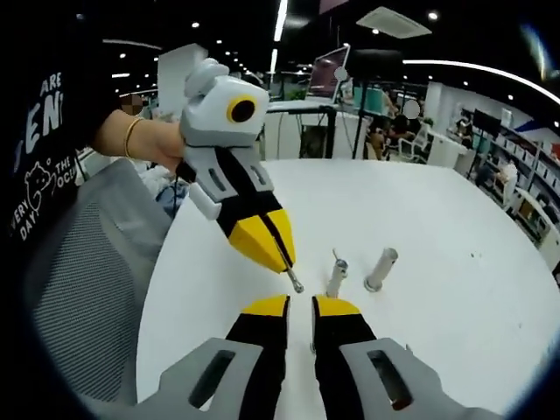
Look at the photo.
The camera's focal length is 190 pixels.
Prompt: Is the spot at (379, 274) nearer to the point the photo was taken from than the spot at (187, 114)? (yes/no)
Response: no

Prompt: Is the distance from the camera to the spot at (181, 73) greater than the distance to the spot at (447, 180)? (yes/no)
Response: yes

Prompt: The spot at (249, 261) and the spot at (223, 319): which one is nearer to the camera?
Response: the spot at (223, 319)

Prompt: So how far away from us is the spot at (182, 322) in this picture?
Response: around 162 mm

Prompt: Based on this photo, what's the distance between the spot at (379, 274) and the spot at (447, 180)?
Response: around 672 mm

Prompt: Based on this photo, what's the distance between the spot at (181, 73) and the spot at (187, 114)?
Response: around 4090 mm

